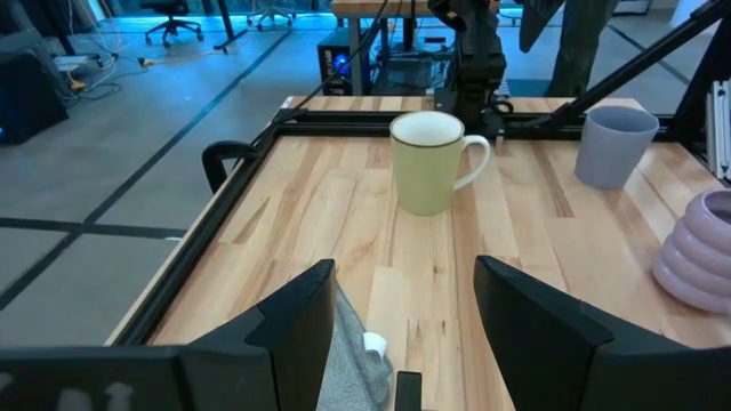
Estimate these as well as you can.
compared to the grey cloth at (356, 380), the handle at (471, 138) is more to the right in this shot.
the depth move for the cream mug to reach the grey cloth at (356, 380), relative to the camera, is closer
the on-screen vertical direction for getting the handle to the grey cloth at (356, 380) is down
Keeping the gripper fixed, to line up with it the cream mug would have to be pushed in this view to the left.
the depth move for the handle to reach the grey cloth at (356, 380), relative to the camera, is closer
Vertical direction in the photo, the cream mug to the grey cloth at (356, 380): down.
